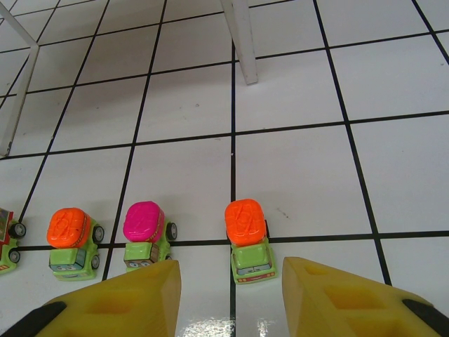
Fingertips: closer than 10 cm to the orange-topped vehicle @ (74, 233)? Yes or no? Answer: no
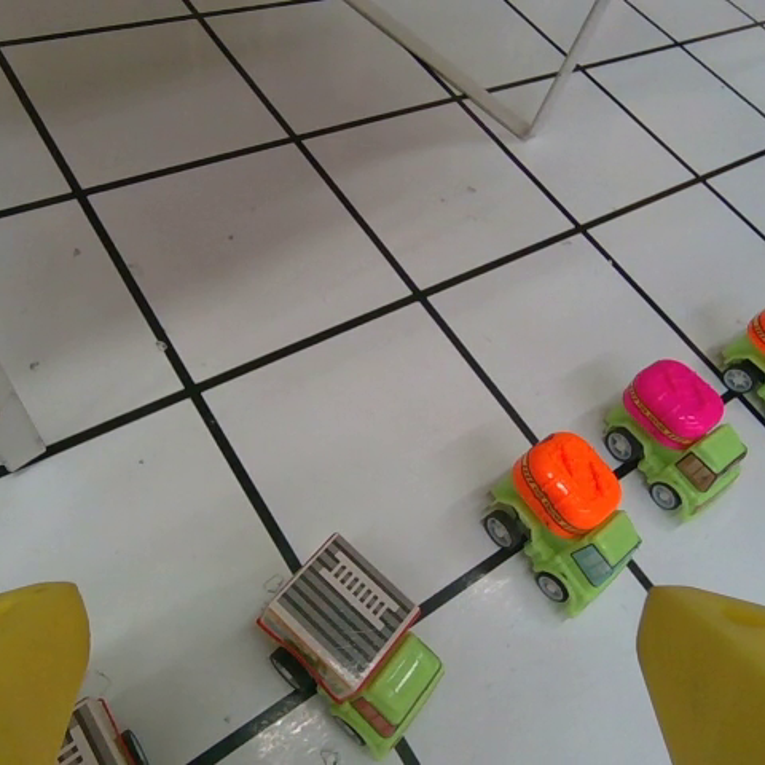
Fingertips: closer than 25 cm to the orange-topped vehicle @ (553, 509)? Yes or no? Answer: yes
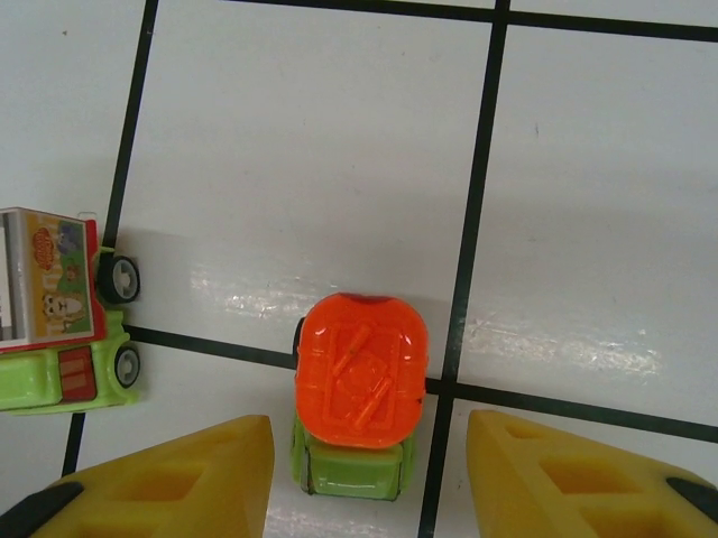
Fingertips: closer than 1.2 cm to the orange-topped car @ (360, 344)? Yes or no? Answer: no
